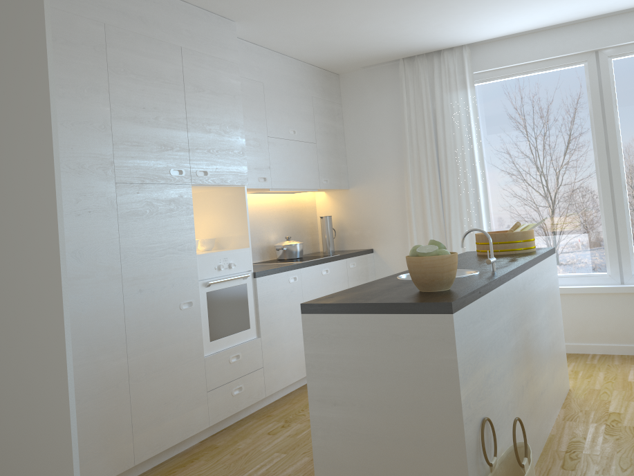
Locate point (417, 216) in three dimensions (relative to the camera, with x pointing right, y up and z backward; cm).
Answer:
(93, 20, -567)

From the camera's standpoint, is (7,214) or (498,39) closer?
(7,214)

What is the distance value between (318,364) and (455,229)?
3.36m

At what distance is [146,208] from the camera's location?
336 centimetres

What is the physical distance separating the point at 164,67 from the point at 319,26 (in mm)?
1420

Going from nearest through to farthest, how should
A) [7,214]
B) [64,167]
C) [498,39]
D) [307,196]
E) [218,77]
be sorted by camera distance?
1. [7,214]
2. [64,167]
3. [218,77]
4. [498,39]
5. [307,196]

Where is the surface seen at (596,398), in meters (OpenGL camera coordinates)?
(1.76, -1.01, -3.98)

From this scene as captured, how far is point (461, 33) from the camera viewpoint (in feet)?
16.3

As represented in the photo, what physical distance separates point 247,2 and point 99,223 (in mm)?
1756

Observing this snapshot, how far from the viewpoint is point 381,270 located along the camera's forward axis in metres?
5.95

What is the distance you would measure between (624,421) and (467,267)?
1.29m

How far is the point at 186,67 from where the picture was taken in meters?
3.70

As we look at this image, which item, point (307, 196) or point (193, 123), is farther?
point (307, 196)

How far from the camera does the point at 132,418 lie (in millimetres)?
3205

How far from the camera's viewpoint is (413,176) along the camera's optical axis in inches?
223

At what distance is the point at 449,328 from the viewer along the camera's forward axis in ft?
6.96

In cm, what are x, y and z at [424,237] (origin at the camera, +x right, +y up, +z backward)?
(99, 1, -564)

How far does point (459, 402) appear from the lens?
2.12 m

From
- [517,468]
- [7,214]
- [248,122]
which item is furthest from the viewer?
[248,122]

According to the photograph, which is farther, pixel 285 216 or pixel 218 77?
pixel 285 216

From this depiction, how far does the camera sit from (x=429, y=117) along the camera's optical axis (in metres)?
5.54

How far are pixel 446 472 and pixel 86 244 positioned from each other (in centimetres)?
193

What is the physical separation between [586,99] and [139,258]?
3.86 meters
